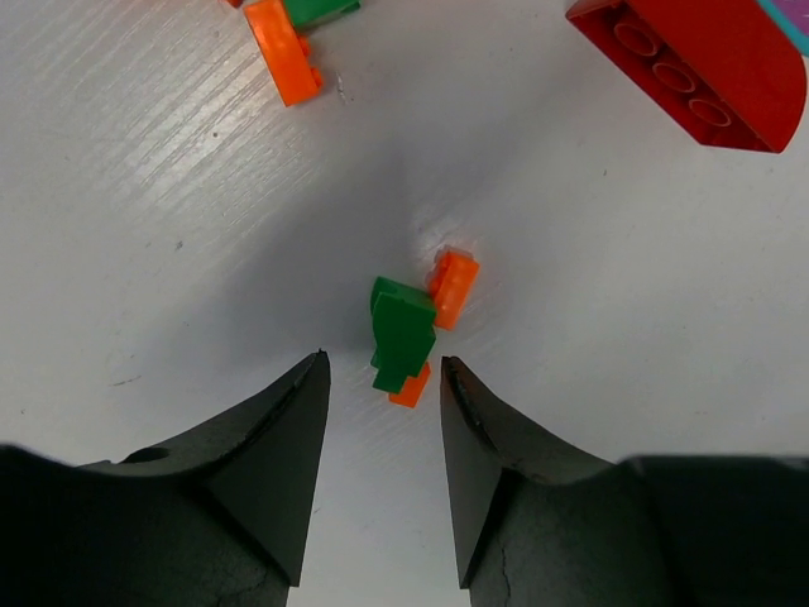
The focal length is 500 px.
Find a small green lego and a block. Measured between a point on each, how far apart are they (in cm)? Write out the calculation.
Small green lego: at (402, 310), depth ≈ 15.2 cm
Block: at (714, 62), depth ≈ 12.0 cm
Offset in the image plane ≈ 9.8 cm
Depth offset = 15.2 − 12.0 = 3.2 cm
Straight-line distance = √(offset in the image plane² + depth offset²) = √(9.8² + 3.2²) = 10.3 cm
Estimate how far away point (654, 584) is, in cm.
3.2
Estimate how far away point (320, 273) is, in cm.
16.0
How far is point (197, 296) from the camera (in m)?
0.157
